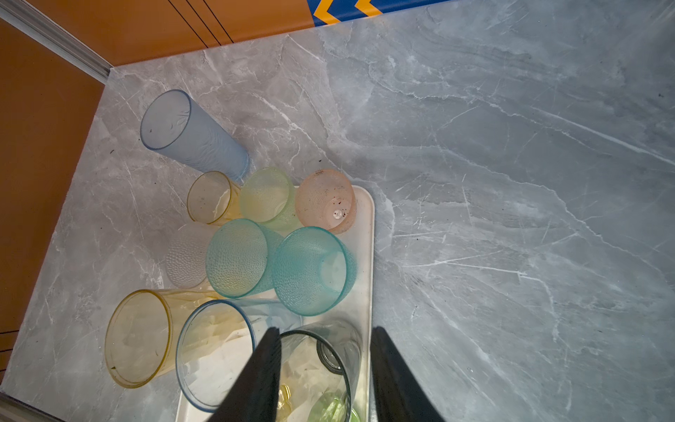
What distance along the pointing axis separates the jaws from the tall smoke-grey faceted tumbler at <177, 116>?
a) 20 cm
b) 43 cm
c) 29 cm
d) 14 cm

c)

Sideways and up-down adjustment to point the claw at the tall smoke-grey faceted tumbler at <177, 116>?
a) right by 21 cm, up by 4 cm
b) left by 21 cm, down by 4 cm
c) right by 21 cm, down by 4 cm
d) left by 21 cm, up by 4 cm

d)

How close are the fingertips to the dimpled teal tumbler at <315, 264>, distance-wise?
a) 9 cm
b) 4 cm
c) 6 cm
d) 14 cm

d)

